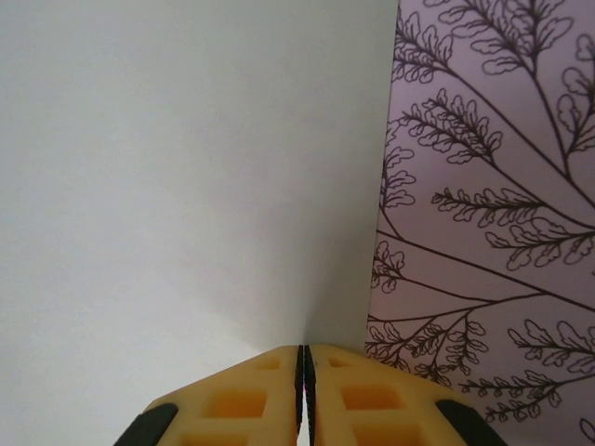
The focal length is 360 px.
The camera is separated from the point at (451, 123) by 6.4 cm.
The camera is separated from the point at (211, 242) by 9.7 cm.
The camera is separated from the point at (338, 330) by 8.7 cm.
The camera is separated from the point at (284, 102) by 7.7 cm.
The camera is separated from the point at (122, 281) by 11.9 cm.
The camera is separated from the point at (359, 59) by 6.8 cm.
